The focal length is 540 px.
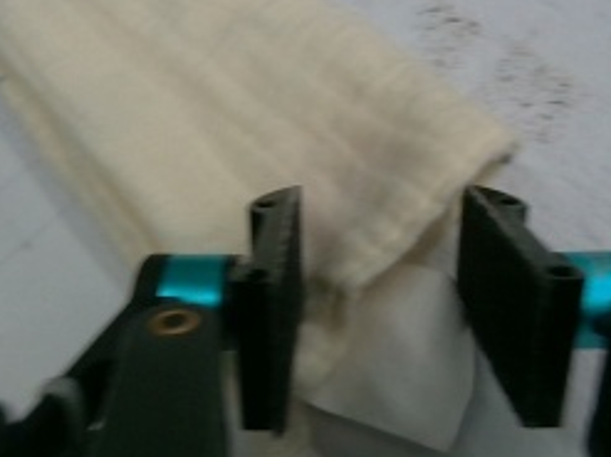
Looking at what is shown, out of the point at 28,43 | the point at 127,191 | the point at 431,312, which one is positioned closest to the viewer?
the point at 431,312

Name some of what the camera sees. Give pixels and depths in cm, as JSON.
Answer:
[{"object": "cloth", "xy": [211, 102], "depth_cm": 13.4}]

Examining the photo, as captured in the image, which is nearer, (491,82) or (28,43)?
(491,82)

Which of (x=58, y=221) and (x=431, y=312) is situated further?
(x=58, y=221)

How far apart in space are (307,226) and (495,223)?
0.04 meters

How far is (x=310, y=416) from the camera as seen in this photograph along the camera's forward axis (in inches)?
3.55

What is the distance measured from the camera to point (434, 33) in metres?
0.14

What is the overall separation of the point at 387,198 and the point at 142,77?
8.0cm

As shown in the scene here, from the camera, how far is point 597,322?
70 millimetres

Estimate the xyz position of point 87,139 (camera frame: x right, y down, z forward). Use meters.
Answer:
(-0.054, -0.022, 0.135)

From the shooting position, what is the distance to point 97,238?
0.13 metres

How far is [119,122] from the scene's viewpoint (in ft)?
0.45

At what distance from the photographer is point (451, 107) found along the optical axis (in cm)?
11.0

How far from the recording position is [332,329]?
0.318 ft

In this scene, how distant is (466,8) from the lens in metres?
0.14

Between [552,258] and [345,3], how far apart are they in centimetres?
10.5

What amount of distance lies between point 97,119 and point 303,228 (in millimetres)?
69

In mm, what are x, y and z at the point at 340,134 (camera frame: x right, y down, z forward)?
(8, -21, 119)
